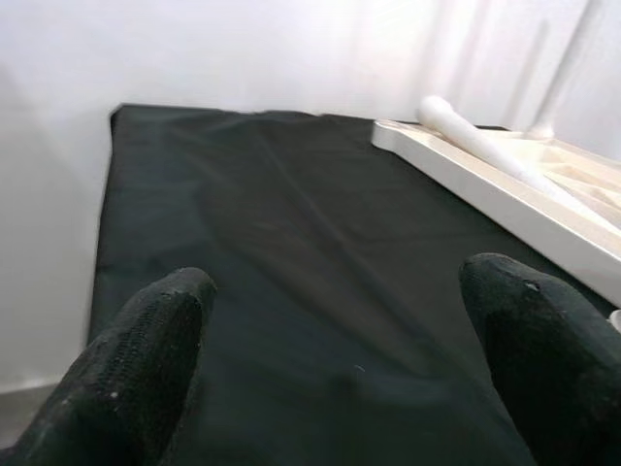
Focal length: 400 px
Pixel 144,192 sits thirty-six centimetres from the camera.
Between pixel 363,249 and pixel 270,404, the lens is nearest to pixel 270,404.
Pixel 232,266 is farther from the camera than pixel 359,333 by four centimetres.
Pixel 507,201 sits thirty-nine centimetres from the camera.
